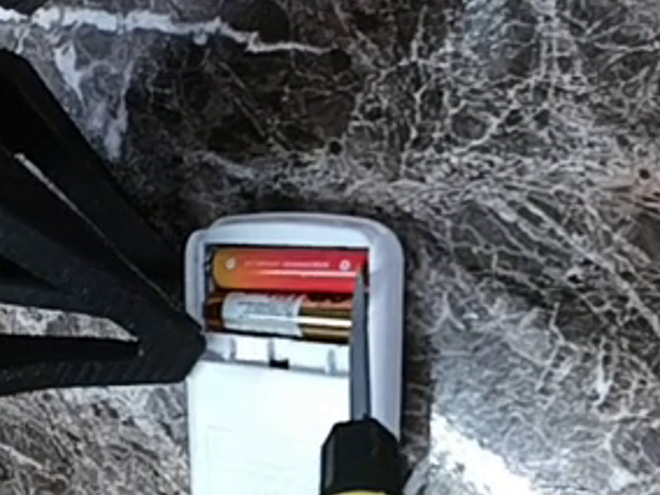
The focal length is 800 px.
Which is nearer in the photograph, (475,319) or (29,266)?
(29,266)

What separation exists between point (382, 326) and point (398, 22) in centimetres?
6.9

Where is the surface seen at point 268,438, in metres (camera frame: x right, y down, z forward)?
(-0.015, 0.044, 0.182)

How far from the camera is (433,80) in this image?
6.88 inches

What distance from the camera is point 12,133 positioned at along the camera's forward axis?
179 mm

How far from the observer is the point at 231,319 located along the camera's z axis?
18.7 cm

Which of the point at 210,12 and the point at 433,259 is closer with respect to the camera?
the point at 433,259

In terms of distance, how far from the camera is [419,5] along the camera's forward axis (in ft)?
0.574

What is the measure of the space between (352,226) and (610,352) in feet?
0.204

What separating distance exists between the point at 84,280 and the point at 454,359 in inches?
3.26

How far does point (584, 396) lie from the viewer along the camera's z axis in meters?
0.163

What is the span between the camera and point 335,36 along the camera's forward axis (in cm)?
18.6

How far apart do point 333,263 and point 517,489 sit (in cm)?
6.6

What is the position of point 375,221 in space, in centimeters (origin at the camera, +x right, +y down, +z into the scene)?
(1.0, -0.6, 18.4)

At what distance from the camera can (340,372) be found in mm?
173

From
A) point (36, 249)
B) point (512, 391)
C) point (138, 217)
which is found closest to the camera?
point (36, 249)

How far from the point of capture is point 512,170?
0.167 metres

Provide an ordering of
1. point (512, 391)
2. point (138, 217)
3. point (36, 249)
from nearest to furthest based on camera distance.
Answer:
1. point (36, 249)
2. point (512, 391)
3. point (138, 217)

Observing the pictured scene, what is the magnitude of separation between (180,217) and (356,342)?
2.64 inches

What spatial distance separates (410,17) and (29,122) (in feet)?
0.299

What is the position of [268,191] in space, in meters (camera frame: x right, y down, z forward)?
(-0.015, -0.014, 0.198)

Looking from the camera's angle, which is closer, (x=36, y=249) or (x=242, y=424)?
(x=36, y=249)

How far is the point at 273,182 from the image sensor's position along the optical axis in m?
0.197
